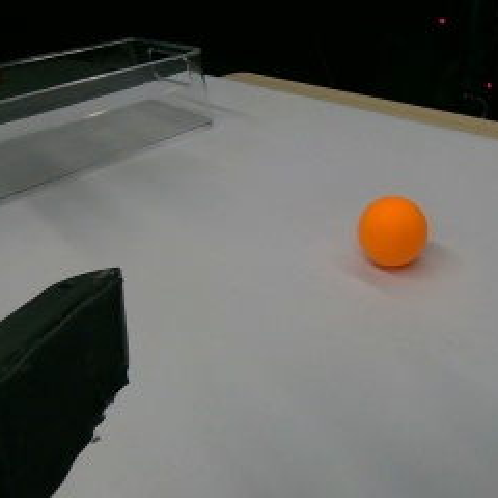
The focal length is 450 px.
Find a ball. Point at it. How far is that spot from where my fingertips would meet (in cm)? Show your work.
Where the fingertips would meet: at (335, 275), depth ≈ 11.2 cm
Ball: at (393, 231), depth ≈ 24.8 cm
Ahead = object depth - fingertip depth = 24.8 - 11.2 = 13.6 cm
Right of the fingertips ≈ 4.2 cm
Down from the fingertips ≈ -1.6 cm
Straight-line distance = √(ahead² + right² + down²) = √(13.6² + 4.2² + (-1.6)²) = 14.3 cm
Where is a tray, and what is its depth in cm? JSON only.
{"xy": [48, 115], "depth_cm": 37.1}
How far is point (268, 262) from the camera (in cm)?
28.5
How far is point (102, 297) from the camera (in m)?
0.078
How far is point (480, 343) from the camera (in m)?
0.219
